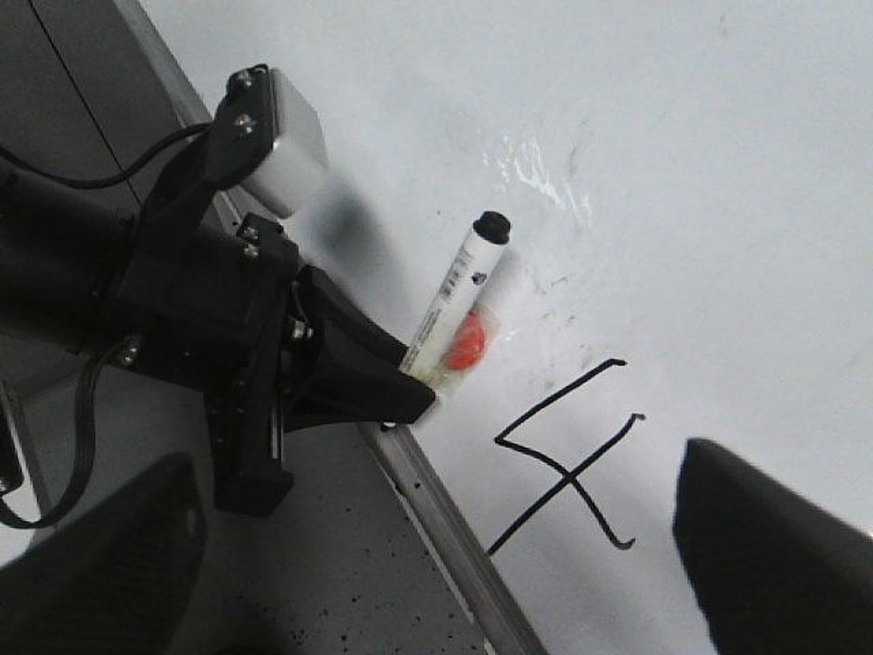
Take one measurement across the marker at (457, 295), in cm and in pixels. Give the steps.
True span ≈ 1.6 cm
Opposite edges: (440, 287), (473, 304)
Span in pixels = sqrt((473 - 440)^2 + (304 - 287)^2) = 37 px
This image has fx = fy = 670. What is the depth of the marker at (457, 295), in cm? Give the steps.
Depth = focal length * true span / span in pixels = 670 * 1.6 / 37 = 29.0 cm
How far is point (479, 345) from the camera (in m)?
0.301
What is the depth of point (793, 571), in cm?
7.6
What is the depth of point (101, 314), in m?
0.224
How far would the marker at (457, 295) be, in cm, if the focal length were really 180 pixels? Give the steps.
Depth = focal length * true span / span in pixels = 180 * 1.6 / 37 = 7.8 cm
